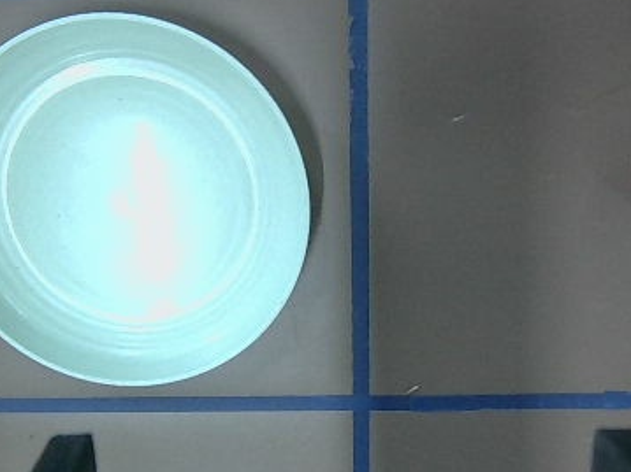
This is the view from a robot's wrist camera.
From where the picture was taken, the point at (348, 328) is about 46cm away.
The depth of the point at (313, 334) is 46cm.
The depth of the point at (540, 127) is 43cm.
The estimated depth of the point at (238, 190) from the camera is 43cm.
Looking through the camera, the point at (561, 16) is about 42cm away.
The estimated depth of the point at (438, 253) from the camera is 45cm.
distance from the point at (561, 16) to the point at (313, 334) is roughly 21cm
